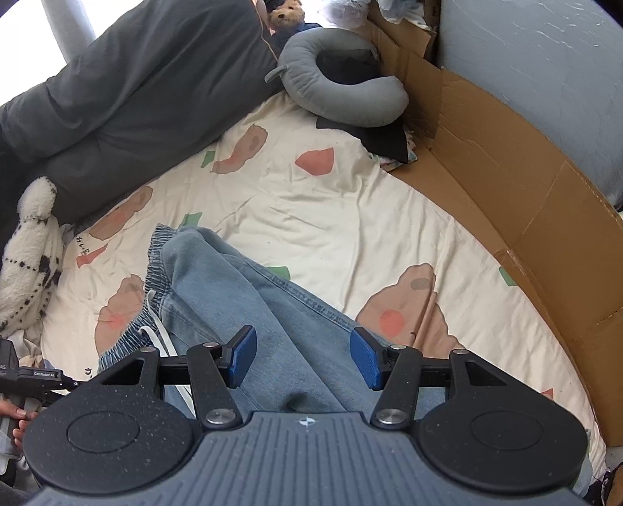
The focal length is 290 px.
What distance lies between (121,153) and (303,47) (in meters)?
0.482

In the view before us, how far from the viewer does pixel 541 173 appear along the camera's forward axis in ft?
1.029

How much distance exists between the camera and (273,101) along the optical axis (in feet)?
1.906

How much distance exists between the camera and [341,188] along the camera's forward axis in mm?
514

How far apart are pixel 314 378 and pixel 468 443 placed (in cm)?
28.7

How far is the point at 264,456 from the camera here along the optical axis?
0.045 metres

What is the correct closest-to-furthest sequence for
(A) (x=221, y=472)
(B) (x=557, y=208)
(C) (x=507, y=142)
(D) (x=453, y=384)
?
(A) (x=221, y=472)
(D) (x=453, y=384)
(B) (x=557, y=208)
(C) (x=507, y=142)

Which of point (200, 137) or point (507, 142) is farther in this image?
point (200, 137)

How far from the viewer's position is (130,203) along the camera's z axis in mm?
607

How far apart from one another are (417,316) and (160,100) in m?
0.663

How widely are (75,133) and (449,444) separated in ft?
2.599

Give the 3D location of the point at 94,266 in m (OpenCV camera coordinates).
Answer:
(-0.478, 0.007, 0.518)

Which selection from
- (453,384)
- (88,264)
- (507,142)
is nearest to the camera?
(453,384)

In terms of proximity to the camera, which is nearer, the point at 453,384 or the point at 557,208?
the point at 453,384

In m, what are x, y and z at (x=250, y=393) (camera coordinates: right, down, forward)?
(-0.071, 0.157, 0.322)

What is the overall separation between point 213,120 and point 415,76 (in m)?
0.454

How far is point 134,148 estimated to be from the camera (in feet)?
1.829

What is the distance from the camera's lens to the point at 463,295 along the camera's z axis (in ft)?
1.276

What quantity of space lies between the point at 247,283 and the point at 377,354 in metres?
0.311

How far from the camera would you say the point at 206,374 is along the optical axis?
74mm

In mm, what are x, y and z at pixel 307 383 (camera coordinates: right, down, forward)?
(-3, 136, 313)

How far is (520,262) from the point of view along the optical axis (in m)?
0.415

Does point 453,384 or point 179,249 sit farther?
point 179,249
